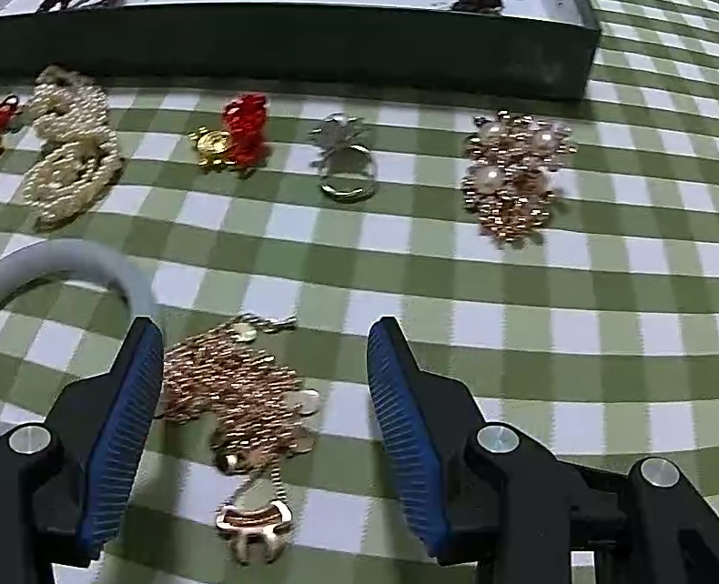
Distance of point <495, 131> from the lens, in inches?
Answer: Roughly 7.1 inches.
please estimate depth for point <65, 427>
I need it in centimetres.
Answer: Roughly 8.0 centimetres from the viewpoint.
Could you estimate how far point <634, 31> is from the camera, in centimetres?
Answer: Roughly 24.5 centimetres.
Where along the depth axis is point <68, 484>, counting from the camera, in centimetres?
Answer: Roughly 7.0 centimetres from the viewpoint.
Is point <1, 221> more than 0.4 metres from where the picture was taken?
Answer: No.
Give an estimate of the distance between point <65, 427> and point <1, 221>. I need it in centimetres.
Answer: Best guess: 13.0 centimetres.
